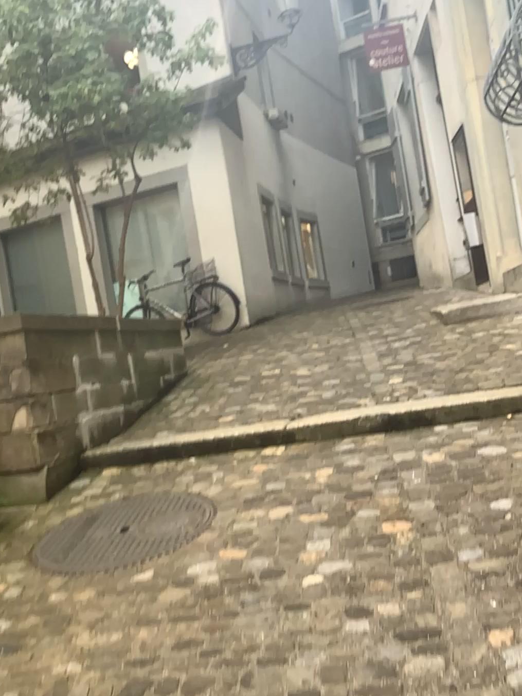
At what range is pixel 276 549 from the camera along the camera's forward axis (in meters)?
2.80

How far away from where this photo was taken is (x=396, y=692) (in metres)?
1.95

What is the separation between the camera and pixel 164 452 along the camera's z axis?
13.5ft

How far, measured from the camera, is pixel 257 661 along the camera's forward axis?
2.17 m

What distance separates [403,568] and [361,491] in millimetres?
673

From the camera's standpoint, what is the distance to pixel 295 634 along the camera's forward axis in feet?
7.45

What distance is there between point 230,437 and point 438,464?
3.89ft

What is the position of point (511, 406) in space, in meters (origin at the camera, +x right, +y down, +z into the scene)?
(1.16, 0.27, 3.79)

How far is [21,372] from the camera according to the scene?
3.96m

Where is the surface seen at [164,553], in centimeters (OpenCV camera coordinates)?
(-34, 72, 291)

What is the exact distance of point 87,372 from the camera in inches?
173

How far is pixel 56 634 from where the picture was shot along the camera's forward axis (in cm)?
249

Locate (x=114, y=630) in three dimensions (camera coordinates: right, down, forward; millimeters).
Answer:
(-431, 832, 2446)

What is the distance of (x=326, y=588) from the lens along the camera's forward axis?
8.16ft
